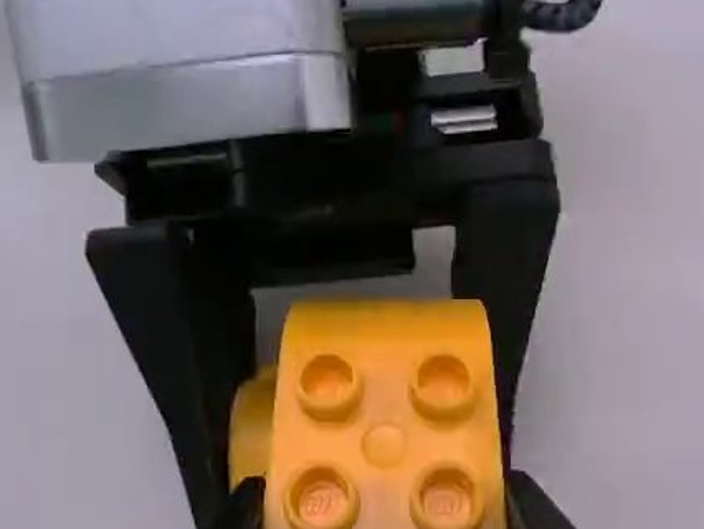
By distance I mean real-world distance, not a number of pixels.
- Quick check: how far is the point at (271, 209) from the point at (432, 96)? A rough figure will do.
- 4 centimetres
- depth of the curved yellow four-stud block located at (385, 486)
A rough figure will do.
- 8 centimetres
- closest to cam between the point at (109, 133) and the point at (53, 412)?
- The point at (109, 133)
